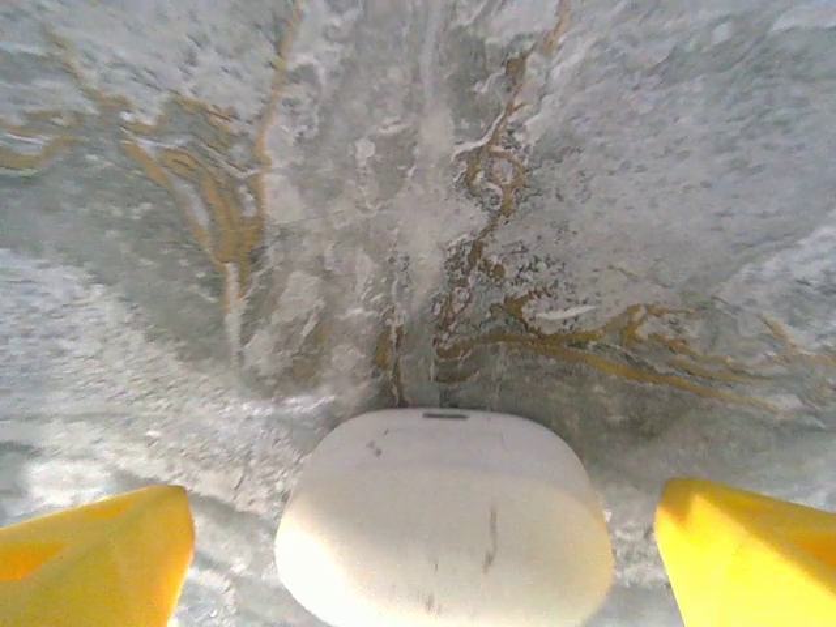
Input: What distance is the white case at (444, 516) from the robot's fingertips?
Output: approx. 1.1 cm
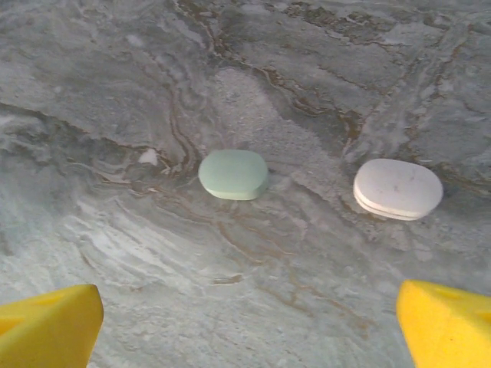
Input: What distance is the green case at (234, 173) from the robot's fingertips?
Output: approx. 16.4 cm
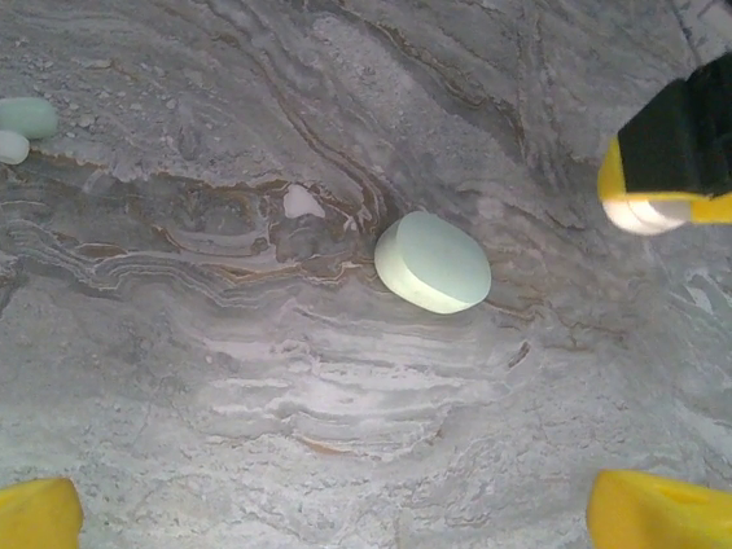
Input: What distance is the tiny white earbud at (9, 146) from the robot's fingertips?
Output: approx. 16.7 cm
